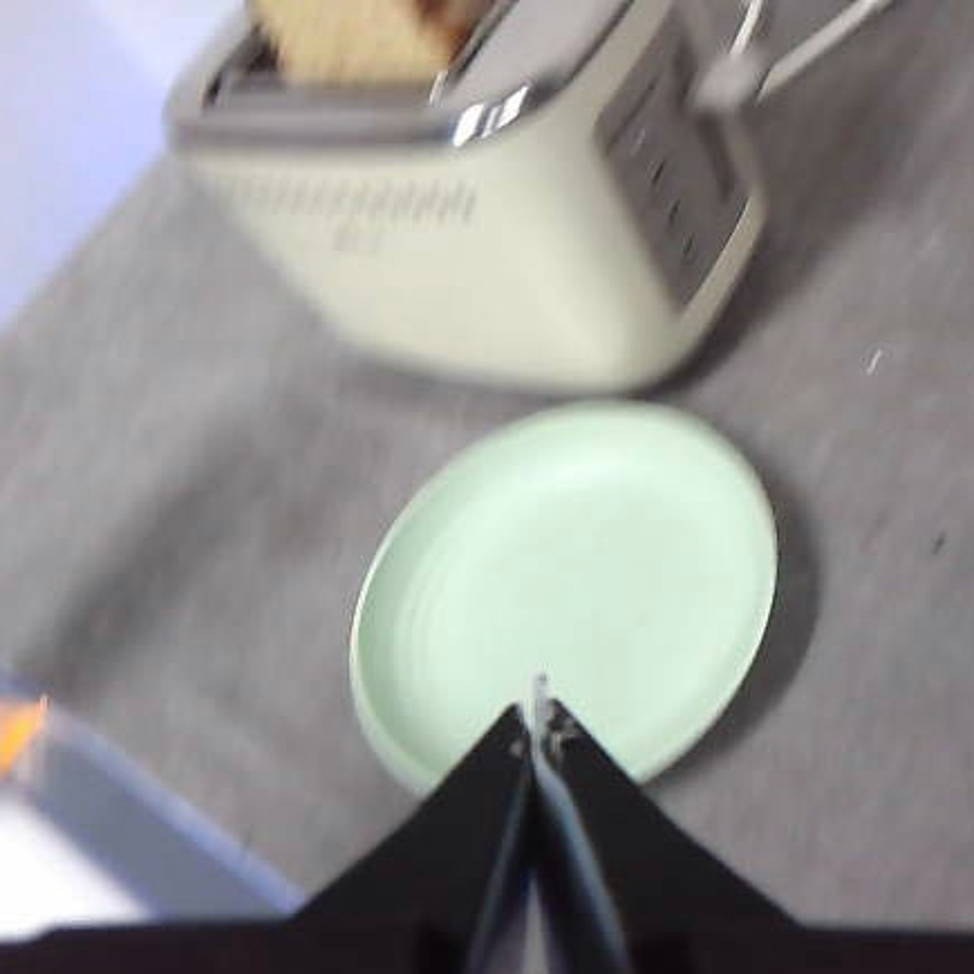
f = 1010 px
Q: Left or right of the claw is the plate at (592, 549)?
A: right
Q: What horizontal-and-vertical displacement aligns the gripper with the bread?
A: left: 8.9 cm; up: 11.3 cm
Q: Forward gap along the gripper's axis between gripper tips and the toaster?
A: 30.9 cm
Q: How far must I push the gripper forward so the fingertips line up with the plate?
A: 31.7 cm
Q: Using the camera on my hand, how far up or down is the toaster from where I point?
A: up: 4.4 cm
Q: How much reach is still needed along the approach axis to get level with the bread?
A: 36.8 cm
